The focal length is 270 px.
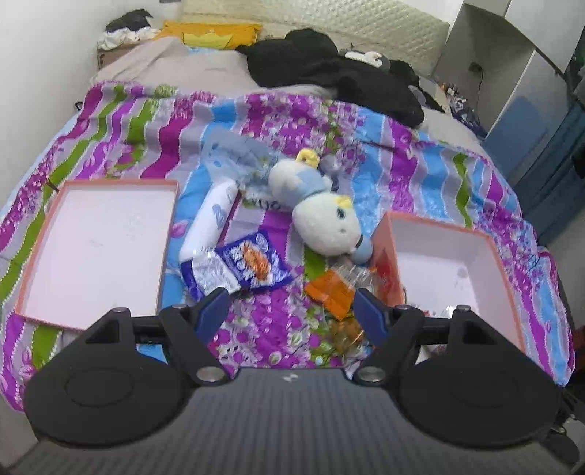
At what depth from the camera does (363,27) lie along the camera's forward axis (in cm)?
139.5

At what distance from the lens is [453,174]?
731 millimetres

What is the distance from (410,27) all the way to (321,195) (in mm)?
1727

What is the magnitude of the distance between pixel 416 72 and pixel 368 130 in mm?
1345

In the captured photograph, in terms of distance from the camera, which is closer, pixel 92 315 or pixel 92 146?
pixel 92 315

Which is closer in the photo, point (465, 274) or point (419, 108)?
point (465, 274)

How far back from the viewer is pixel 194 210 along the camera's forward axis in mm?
554

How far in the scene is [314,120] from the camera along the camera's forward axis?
652 mm

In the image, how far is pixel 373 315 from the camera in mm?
111

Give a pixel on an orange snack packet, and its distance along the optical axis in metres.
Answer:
[331, 288], 0.473 metres

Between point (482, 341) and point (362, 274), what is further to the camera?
point (362, 274)

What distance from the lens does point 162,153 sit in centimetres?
64.2

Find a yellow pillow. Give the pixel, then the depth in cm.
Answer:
(212, 29), 130.4 cm

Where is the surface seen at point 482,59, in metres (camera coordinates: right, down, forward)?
(1.487, -1.320, 1.418)

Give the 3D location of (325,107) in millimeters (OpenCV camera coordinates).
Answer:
(92, -325, 678)

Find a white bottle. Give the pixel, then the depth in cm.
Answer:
(210, 219), 49.4 cm

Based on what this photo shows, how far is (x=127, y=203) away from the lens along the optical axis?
1.730 feet

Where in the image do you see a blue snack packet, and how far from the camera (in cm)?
(252, 261), 48.3 cm

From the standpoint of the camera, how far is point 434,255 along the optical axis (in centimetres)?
60.4

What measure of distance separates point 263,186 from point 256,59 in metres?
0.566

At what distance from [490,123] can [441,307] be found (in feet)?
5.711
